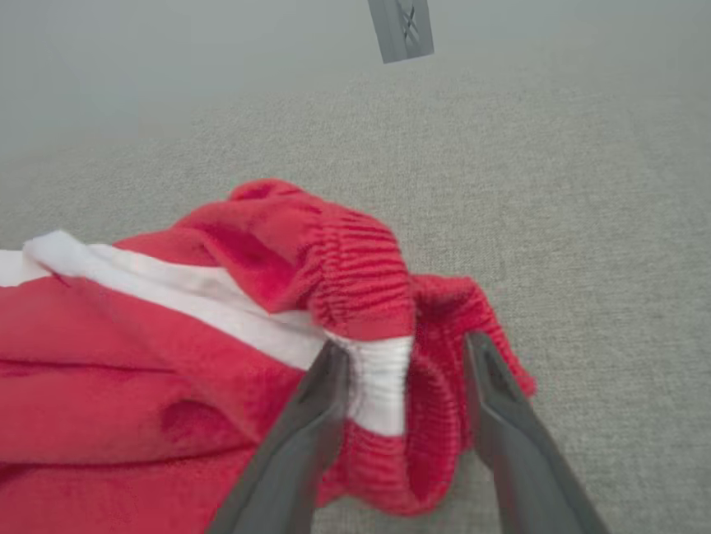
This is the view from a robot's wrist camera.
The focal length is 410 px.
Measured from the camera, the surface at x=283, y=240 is 9.5 cm away.
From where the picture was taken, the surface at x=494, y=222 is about 15.5 cm away.
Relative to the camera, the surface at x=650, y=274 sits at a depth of 12.2 cm.
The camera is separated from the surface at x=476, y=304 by 11.3 cm.
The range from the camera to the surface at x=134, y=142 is 30.9 cm.
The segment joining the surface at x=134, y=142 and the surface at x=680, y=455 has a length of 34.8 cm.
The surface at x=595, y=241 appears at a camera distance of 13.6 cm.
